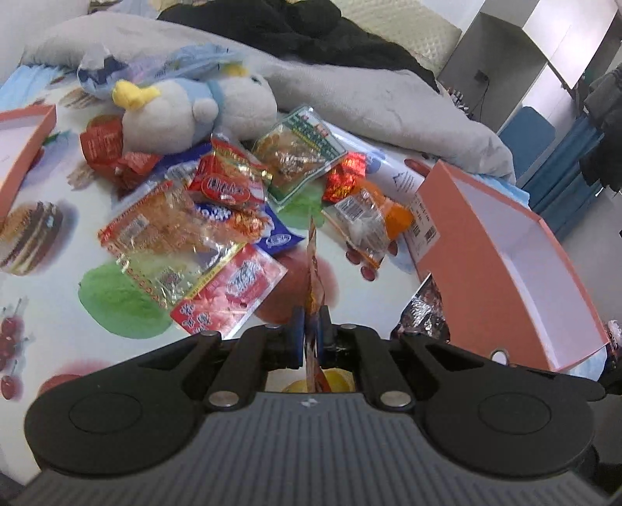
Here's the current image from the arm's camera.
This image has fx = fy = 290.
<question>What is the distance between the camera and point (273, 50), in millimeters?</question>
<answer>Close to 534 millimeters.</answer>
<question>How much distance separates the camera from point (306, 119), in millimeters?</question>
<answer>401 millimeters from the camera.</answer>
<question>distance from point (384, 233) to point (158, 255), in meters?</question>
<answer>About 0.259 meters apart.</answer>
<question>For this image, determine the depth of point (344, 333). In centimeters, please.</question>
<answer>It's roughly 10.2 centimeters from the lens.</answer>
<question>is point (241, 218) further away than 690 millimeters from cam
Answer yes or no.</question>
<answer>No.</answer>
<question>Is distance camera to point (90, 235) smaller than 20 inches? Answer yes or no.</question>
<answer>Yes.</answer>
